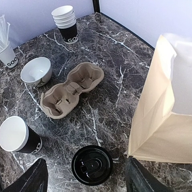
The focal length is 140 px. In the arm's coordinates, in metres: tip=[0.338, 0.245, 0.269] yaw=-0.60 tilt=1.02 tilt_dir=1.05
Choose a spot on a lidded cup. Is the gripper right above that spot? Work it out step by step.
Lidded cup: at (92, 165)
Going straight down, the gripper lands at: (98, 171)
Gap right in the image ≈ -0.013 m
Gap up in the image ≈ 0.015 m
Image right, in the arm's axes = (cos(yaw), sin(yaw)) = (cos(-0.60), sin(-0.60)) = (0.825, -0.565)
Image up, in the arm's axes = (-sin(yaw), cos(yaw)) = (0.565, 0.825)
Move = gap right * image right + gap up * image up = -0.013 * (0.825, -0.565) + 0.015 * (0.565, 0.825) = (-0.002, 0.020) m
Goal = tip + move = (0.338, 0.245) + (-0.002, 0.020) = (0.336, 0.265) m
Distance to move = sqrt((-0.002)^2 + 0.020^2) = 0.02010 m
Lined up (within 0.02 m)? 0.02010 >= 0.02, so no
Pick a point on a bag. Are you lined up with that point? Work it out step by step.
Bag: at (170, 132)
Going straight down, the gripper lands at: (98, 171)
Gap right in the image ≈ 0.083 m
Gap up in the image ≈ 0.028 m
Image right, in the arm's axes = (cos(yaw), sin(yaw)) = (cos(-0.60), sin(-0.60)) = (0.825, -0.565)
Image up, in the arm's axes = (-sin(yaw), cos(yaw)) = (0.565, 0.825)
Move = gap right * image right + gap up * image up = 0.083 * (0.825, -0.565) + 0.028 * (0.565, 0.825) = (0.084, -0.024) m
Goal = tip + move = (0.338, 0.245) + (0.084, -0.024) = (0.422, 0.221) m
Distance to move = sqrt(0.084^2 + (-0.024)^2) = 0.087 m
Lined up (within 0.02 m)? 0.087 >= 0.02, so no
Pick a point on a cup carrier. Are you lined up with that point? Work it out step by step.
Cup carrier: at (72, 90)
Going straight down, the gripper lands at: (98, 171)
Gap right in the image ≈ -0.069 m
Gap up in the image ≈ 0.221 m
Image right, in the arm's axes = (cos(yaw), sin(yaw)) = (cos(-0.60), sin(-0.60)) = (0.825, -0.565)
Image up, in the arm's axes = (-sin(yaw), cos(yaw)) = (0.565, 0.825)
Move = gap right * image right + gap up * image up = -0.069 * (0.825, -0.565) + 0.221 * (0.565, 0.825) = (0.068, 0.221) m
Goal = tip + move = (0.338, 0.245) + (0.068, 0.221) = (0.406, 0.466) m
Distance to move = sqrt(0.068^2 + 0.221^2) = 0.231 m
Lined up (within 0.02 m)? 0.231 >= 0.02, so no
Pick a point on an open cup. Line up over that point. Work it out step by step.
Open cup: at (18, 136)
Going straight down, the gripper lands at: (98, 171)
Gap right in the image ≈ -0.175 m
Gap up in the image ≈ 0.066 m
Image right, in the arm's axes = (cos(yaw), sin(yaw)) = (cos(-0.60), sin(-0.60)) = (0.825, -0.565)
Image up, in the arm's axes = (-sin(yaw), cos(yaw)) = (0.565, 0.825)
Move = gap right * image right + gap up * image up = -0.175 * (0.825, -0.565) + 0.066 * (0.565, 0.825) = (-0.107, 0.153) m
Goal = tip + move = (0.338, 0.245) + (-0.107, 0.153) = (0.231, 0.398) m
Distance to move = sqrt((-0.107)^2 + 0.153^2) = 0.187 m
Lined up before the move (within 0.02 m)? 0.187 >= 0.02, so no
